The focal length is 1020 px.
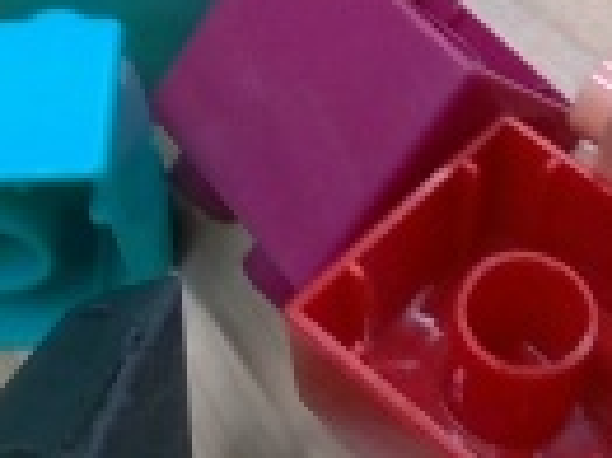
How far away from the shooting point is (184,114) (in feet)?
0.364

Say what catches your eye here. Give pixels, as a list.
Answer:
- upturned red brick [525,343]

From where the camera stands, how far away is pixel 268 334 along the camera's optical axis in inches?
4.50

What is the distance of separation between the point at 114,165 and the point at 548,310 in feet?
0.142

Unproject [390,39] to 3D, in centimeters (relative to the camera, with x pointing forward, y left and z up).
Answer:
(9.8, -0.8, 1.8)

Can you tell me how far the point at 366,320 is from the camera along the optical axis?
9.7cm

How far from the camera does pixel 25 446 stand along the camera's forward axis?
6.6 centimetres

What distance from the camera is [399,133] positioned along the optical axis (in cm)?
9.7

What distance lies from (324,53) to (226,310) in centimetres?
3.2

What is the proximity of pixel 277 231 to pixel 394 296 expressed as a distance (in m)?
0.014

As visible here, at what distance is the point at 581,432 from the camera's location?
9.8 cm

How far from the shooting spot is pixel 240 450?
0.350 ft

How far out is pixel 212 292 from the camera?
11.8cm

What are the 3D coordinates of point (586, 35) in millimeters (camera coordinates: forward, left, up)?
(137, -39, 26)
